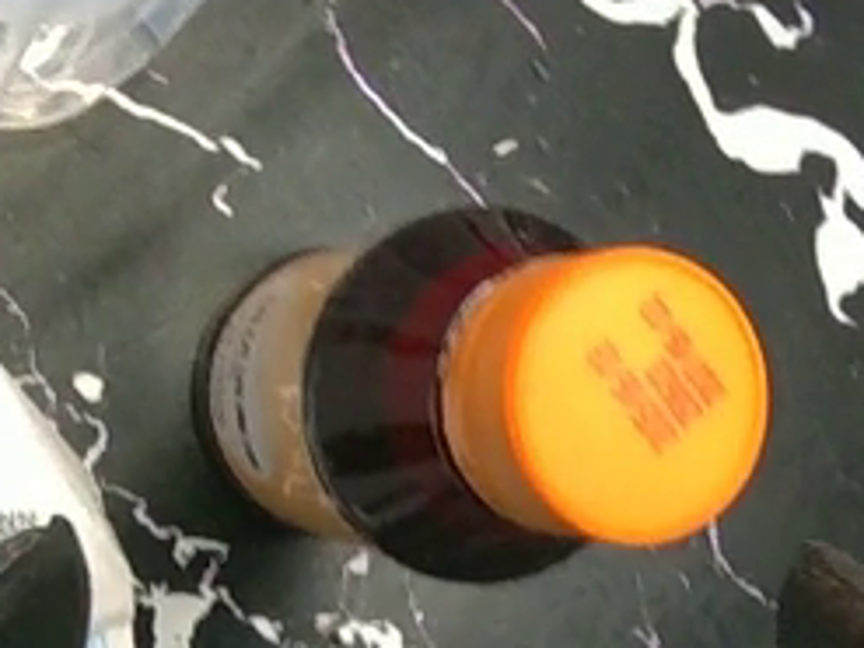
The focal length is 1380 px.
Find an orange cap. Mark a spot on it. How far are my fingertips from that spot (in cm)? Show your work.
Where the fingertips would meet: pixel (423, 580), depth ≈ 14.9 cm
Orange cap: pixel (599, 376), depth ≈ 12.8 cm
Ahead = object depth - fingertip depth = 12.8 - 14.9 = -2.1 cm
Right of the fingertips ≈ 1.7 cm
Down from the fingertips ≈ -2.2 cm
Total distance = √(ahead² + right² + down²) = √((-2.1)² + 1.7² + (-2.2)²) = 3.5 cm
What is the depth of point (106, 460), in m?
0.207
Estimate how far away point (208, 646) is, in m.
0.213
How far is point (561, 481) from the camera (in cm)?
12.7
